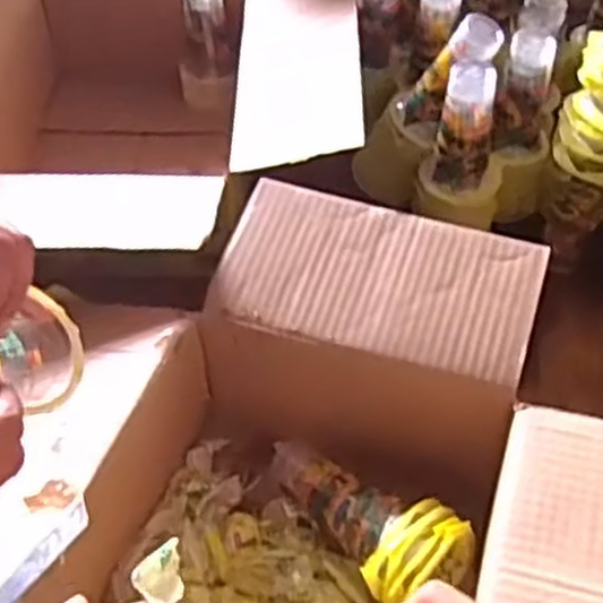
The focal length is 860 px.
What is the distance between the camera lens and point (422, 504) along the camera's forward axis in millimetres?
581

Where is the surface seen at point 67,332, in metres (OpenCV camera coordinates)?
(-0.125, 0.016, 0.468)

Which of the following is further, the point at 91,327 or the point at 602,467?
the point at 91,327

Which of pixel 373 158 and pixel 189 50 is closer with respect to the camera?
pixel 373 158

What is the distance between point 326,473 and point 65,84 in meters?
0.571

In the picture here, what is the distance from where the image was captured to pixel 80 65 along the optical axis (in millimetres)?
950

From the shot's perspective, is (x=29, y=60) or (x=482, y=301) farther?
(x=29, y=60)

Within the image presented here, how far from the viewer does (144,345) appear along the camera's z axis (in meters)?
0.605

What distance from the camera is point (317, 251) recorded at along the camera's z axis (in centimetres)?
63.0

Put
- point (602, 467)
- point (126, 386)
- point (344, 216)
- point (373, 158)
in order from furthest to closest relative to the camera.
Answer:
1. point (373, 158)
2. point (344, 216)
3. point (126, 386)
4. point (602, 467)

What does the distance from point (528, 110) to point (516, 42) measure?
0.064m

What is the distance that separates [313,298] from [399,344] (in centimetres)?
7.1

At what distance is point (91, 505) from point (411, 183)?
0.436 m

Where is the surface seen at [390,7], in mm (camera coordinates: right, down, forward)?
(89, -295, 835)

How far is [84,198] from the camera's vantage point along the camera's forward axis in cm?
68.1

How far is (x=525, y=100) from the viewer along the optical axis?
0.762 metres

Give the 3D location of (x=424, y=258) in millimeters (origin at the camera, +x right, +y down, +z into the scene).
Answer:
(89, -31, 616)

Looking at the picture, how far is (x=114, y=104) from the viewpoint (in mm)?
966

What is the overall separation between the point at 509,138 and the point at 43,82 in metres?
0.512

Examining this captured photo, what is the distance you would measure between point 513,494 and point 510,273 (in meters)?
0.155

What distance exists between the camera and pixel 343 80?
770 millimetres

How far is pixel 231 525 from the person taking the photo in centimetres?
61.4

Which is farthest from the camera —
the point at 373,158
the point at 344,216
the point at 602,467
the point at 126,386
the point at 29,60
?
the point at 29,60
